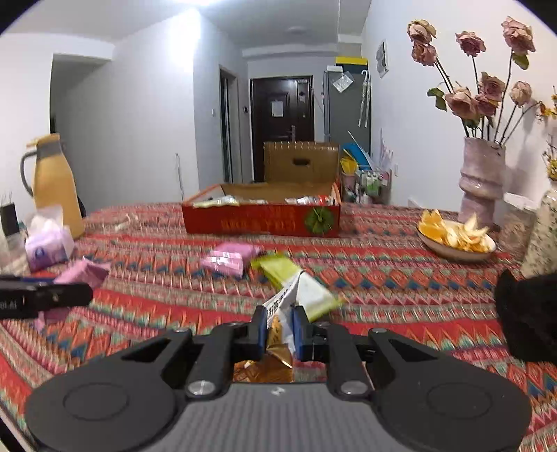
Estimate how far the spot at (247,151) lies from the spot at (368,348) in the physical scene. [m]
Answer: approx 4.75 meters
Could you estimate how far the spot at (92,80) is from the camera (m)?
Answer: Close to 2.32 meters.
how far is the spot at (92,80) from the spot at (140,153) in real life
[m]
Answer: About 1.59 meters apart.
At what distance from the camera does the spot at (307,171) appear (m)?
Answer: The camera is 1.25 meters from the spot at (307,171).
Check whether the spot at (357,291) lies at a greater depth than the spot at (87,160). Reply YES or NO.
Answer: NO.
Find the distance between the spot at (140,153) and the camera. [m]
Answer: It's 2.73 meters away.
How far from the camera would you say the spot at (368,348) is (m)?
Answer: The spot at (368,348) sits about 0.08 meters away.
